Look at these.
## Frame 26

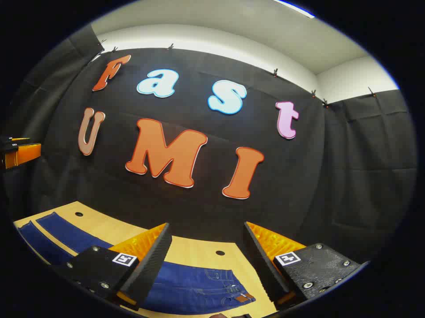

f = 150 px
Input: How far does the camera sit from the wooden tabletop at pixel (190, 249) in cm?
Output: Roughly 59.8 cm
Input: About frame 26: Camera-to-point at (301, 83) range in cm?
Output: Roughly 85.5 cm
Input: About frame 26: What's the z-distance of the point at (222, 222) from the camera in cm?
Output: Roughly 71.6 cm
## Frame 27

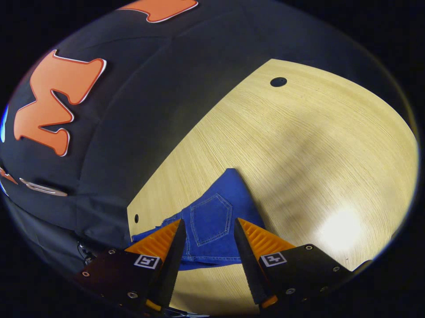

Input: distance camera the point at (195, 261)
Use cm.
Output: Roughly 23.6 cm
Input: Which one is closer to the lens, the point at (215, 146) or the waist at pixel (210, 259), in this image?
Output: The waist at pixel (210, 259)
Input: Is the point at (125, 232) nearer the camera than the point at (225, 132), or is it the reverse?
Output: The point at (225, 132)
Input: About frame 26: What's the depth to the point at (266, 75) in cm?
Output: Roughly 75.2 cm
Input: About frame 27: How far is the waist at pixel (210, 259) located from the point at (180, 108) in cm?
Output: Roughly 45.0 cm
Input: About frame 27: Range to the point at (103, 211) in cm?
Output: Roughly 57.8 cm
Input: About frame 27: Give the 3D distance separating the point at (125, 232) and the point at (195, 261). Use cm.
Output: Roughly 78.2 cm
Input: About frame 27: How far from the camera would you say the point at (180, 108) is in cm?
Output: Roughly 40.0 cm
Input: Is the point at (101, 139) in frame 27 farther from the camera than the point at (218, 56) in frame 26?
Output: Nope
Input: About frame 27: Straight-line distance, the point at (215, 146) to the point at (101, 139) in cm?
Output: Roughly 34.6 cm
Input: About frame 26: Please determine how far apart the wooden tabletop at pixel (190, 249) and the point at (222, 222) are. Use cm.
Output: Roughly 25.1 cm
